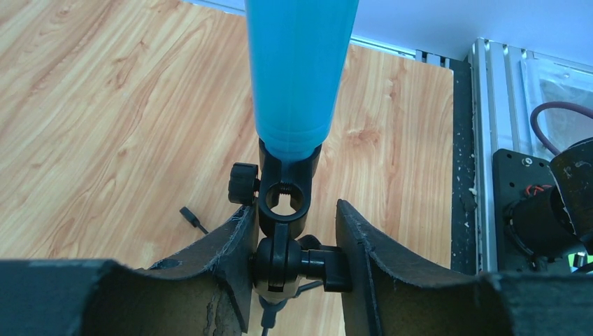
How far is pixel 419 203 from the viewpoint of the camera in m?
0.339

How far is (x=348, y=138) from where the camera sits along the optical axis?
1.208 ft

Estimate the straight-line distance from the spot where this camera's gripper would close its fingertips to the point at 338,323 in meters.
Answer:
0.179

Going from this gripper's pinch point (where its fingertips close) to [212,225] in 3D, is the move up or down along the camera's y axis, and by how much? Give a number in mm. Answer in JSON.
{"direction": "down", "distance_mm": 38}

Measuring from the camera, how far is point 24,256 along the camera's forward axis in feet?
0.894

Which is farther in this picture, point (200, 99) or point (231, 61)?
point (231, 61)

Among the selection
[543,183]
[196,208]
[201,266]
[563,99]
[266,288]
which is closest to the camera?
[201,266]

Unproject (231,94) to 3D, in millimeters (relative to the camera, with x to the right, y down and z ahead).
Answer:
(-88, -96, 381)

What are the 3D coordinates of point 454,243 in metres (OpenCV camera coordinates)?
(0.171, 0.082, 0.336)

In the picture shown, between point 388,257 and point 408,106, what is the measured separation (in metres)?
0.359

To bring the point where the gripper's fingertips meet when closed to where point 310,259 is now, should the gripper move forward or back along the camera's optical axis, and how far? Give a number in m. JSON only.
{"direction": "back", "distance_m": 0.035}

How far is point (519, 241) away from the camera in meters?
0.309

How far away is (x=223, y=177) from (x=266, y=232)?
0.706 feet

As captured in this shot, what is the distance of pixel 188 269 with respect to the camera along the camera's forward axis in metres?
0.068

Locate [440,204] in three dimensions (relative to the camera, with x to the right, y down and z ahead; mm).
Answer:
(156, 38, 340)

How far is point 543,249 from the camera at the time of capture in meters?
0.296

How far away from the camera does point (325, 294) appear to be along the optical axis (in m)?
0.285

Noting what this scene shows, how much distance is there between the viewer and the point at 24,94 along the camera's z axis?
35.0 centimetres

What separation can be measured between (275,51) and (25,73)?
0.431m

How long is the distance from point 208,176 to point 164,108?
10.8 cm

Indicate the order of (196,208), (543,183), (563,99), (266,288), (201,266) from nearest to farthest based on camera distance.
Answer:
(201,266) < (266,288) < (196,208) < (543,183) < (563,99)

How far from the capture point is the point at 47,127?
0.333 meters

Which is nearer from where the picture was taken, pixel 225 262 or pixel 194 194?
pixel 225 262

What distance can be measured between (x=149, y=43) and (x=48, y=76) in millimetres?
125

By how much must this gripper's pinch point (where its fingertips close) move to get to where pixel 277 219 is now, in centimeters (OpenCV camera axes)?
(-0.8, 0.2, -3.1)

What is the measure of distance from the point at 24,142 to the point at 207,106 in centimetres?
19.5

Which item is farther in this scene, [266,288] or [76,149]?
[76,149]
